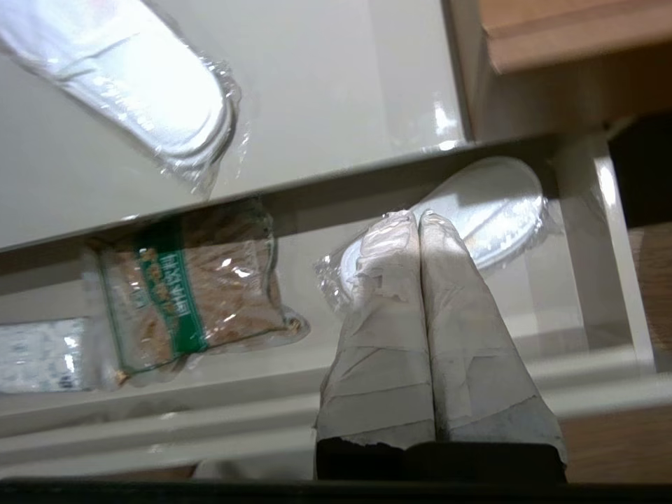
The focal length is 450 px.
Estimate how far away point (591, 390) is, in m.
0.37
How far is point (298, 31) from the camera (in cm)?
41.8
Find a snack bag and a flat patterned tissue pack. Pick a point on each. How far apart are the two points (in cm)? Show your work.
Snack bag: pixel (190, 280), depth ≈ 58.9 cm
Flat patterned tissue pack: pixel (26, 356), depth ≈ 63.6 cm
Difference across the image ≈ 27.8 cm
Depth difference = 63.6 − 58.9 = 4.7 cm
Total distance = √(difference across the image² + depth difference²) = √(27.8² + 4.7²) = 28.2 cm
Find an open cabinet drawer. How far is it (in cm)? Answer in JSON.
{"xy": [599, 211], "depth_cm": 44.4}
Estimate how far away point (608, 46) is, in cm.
24.0
